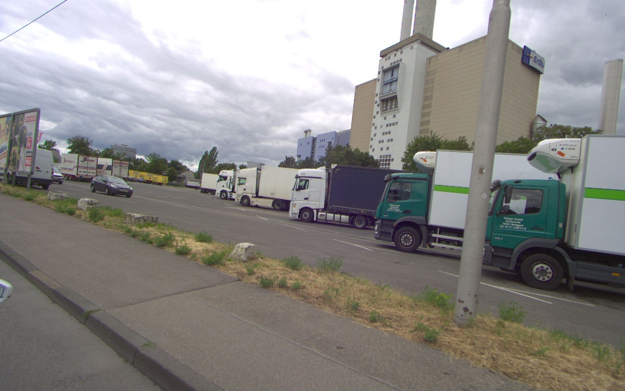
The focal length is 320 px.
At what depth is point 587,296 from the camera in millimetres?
7679

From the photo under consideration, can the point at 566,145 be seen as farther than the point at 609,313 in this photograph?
Yes

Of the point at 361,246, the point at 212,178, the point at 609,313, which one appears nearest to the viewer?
the point at 609,313

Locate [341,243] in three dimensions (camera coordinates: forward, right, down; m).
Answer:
(12.38, 1.08, 1.47)

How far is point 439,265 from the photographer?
989cm

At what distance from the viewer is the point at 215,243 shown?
298 inches

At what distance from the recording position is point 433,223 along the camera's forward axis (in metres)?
12.3

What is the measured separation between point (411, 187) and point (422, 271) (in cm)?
710

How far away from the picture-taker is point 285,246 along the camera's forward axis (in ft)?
32.2

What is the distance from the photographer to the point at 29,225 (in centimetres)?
740

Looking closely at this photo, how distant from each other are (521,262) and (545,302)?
2.46 meters

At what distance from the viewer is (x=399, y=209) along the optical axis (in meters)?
12.8

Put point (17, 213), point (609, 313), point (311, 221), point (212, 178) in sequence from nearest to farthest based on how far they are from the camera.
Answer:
point (609, 313)
point (17, 213)
point (311, 221)
point (212, 178)

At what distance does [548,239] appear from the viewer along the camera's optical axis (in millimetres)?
7890

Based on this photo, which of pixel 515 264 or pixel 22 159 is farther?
pixel 22 159

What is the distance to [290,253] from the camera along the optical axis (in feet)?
28.1

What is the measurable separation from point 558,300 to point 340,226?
15.5 meters

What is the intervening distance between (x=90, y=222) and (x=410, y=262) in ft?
29.6

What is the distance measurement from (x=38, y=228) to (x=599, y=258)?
13087 millimetres

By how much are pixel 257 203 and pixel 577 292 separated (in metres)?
26.9

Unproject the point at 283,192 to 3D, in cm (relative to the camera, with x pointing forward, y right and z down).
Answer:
(3089, -296, -114)

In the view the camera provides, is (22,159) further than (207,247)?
Yes

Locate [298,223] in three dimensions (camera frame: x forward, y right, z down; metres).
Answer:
(20.99, -0.98, 1.22)
